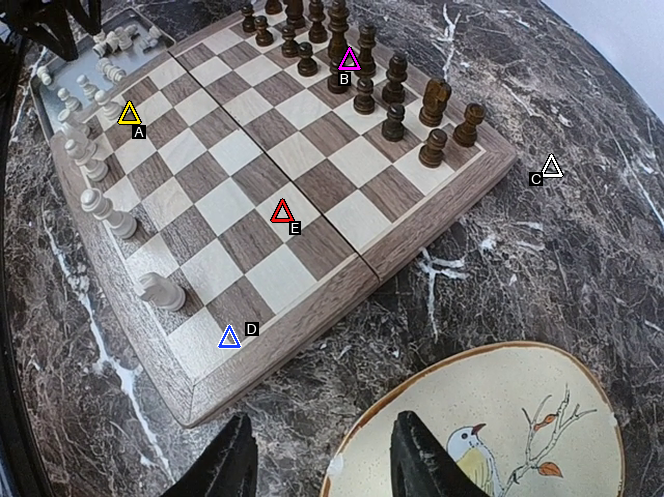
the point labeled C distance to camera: 249 millimeters
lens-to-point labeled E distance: 215 millimeters
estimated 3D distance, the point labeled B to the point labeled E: 148 millimeters
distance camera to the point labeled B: 261 millimeters
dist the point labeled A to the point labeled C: 357 millimeters
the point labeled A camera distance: 255 millimeters
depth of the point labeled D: 191 millimeters
